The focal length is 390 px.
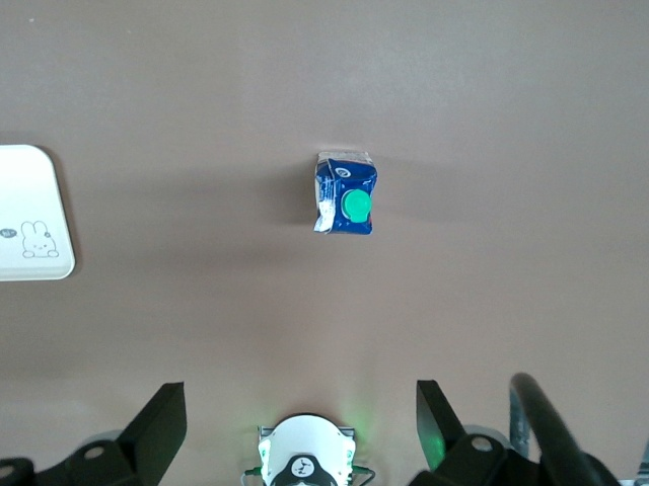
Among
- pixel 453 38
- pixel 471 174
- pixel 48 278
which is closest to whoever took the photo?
pixel 453 38

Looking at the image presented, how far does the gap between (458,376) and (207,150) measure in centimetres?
59.2

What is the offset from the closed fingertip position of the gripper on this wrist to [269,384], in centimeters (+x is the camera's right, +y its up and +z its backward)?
(-9.7, -20.2, -56.8)

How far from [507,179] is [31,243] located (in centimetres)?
77.8

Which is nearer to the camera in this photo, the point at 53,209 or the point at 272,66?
the point at 272,66

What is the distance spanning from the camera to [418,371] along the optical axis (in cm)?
72.1

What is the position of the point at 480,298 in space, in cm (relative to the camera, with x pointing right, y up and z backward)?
(26.4, -9.3, -67.5)

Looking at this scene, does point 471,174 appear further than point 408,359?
No

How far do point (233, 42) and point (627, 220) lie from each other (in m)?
0.673

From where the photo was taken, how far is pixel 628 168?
606 mm

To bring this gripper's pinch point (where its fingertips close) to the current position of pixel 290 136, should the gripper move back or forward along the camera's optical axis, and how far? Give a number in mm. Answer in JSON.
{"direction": "forward", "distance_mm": 430}

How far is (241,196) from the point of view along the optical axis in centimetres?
62.3

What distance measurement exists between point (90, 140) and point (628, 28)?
79.9 centimetres

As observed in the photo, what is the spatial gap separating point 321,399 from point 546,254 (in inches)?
18.71

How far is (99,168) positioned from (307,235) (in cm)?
34.2

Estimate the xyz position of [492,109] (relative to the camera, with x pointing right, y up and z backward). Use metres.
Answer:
(0.246, 0.201, -0.581)

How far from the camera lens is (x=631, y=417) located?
751 millimetres

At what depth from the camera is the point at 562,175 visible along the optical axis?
24.01 inches

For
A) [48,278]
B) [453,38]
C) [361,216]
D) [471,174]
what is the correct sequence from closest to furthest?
[361,216] < [453,38] < [471,174] < [48,278]

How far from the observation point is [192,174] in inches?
24.11

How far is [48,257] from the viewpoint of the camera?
65.0 centimetres

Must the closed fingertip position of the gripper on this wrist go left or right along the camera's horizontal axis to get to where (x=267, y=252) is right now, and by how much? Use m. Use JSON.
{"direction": "left", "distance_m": 0.088}

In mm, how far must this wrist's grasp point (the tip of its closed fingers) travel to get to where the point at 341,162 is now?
329

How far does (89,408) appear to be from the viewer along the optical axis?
0.750 meters

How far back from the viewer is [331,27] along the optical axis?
0.549 meters

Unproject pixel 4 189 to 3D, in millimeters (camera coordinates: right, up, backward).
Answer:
(-510, 87, -614)

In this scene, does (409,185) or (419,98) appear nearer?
(419,98)
